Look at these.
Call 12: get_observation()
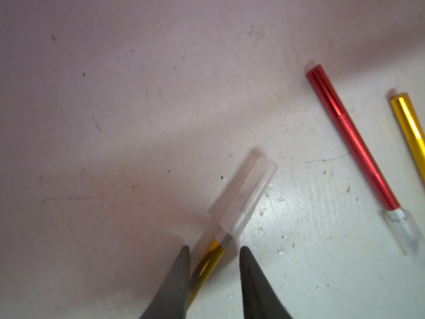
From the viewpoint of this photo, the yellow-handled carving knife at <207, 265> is 10 centimetres away.
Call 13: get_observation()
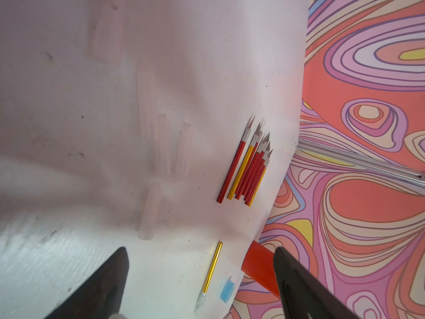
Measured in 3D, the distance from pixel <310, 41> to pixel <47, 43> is 54 centimetres.
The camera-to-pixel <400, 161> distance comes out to 68 centimetres.
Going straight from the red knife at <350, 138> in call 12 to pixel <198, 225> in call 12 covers 10 centimetres.
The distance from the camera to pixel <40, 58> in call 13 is 7 centimetres.
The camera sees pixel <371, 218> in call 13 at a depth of 69 centimetres.
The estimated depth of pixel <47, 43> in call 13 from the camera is 7 centimetres.
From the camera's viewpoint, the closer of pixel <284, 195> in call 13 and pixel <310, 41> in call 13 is pixel <310, 41> in call 13.
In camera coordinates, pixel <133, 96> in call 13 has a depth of 11 centimetres.
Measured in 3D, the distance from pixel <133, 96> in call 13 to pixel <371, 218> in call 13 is 89 centimetres.
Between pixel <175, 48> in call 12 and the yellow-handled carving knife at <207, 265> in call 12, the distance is 10 centimetres.
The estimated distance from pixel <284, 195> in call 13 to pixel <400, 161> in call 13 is 41 centimetres.
